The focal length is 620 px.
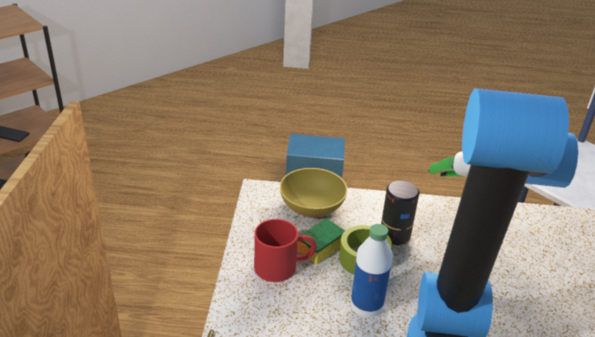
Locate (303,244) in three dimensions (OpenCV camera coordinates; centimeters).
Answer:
(1.1, 15.0, 121.3)

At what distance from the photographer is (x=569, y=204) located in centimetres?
199.8

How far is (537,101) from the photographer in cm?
72.5

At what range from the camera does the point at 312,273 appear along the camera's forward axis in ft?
3.901

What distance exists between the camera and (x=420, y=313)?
100.9cm

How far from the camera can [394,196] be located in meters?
1.202

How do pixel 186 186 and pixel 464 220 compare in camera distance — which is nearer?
pixel 464 220

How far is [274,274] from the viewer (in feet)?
3.789

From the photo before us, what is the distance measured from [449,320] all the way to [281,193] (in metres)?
0.478

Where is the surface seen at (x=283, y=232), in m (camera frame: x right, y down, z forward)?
(-0.027, 0.124, 1.196)

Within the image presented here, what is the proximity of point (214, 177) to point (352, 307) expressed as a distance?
175.3cm

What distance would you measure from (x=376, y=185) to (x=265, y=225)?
167.5 cm

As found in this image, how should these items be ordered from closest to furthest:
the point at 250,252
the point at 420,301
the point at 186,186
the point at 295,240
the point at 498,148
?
the point at 498,148
the point at 420,301
the point at 295,240
the point at 250,252
the point at 186,186

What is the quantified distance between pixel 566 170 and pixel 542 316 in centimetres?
29.3

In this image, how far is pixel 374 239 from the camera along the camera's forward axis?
102.1cm

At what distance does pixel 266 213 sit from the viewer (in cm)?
133.2
